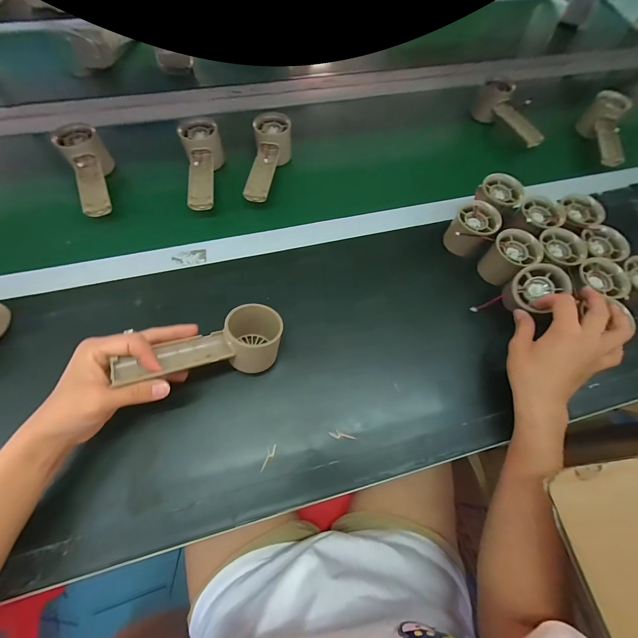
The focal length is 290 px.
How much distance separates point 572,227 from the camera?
38.8cm

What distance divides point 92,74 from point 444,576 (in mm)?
1068

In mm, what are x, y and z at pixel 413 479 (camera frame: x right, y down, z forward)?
(152, 259, 474)

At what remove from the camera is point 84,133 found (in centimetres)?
44.0

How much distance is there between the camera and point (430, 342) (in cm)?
37.7

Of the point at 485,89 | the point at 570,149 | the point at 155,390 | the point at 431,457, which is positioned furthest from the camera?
the point at 570,149

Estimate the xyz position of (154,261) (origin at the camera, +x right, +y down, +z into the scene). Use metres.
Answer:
(-0.217, -0.075, 0.389)

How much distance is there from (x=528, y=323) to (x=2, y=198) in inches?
34.23

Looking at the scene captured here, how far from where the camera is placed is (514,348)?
12.41 inches

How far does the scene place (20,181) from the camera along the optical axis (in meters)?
0.555

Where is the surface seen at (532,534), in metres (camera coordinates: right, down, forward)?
(0.197, 0.200, 0.273)

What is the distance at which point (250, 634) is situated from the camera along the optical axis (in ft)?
0.998

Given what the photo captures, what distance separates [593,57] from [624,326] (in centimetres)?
86.5

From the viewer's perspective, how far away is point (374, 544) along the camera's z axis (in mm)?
385

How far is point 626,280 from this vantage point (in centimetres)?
35.7

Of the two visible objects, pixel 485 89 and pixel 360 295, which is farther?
pixel 485 89

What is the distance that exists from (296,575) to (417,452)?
0.666ft

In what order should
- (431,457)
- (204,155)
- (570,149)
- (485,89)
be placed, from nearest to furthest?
1. (431,457)
2. (204,155)
3. (485,89)
4. (570,149)

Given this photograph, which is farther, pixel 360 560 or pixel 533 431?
pixel 360 560

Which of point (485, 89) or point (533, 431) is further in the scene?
point (485, 89)

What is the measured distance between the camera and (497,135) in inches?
22.48

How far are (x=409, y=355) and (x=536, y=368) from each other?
0.431 feet

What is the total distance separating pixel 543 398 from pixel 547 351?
4.6 centimetres
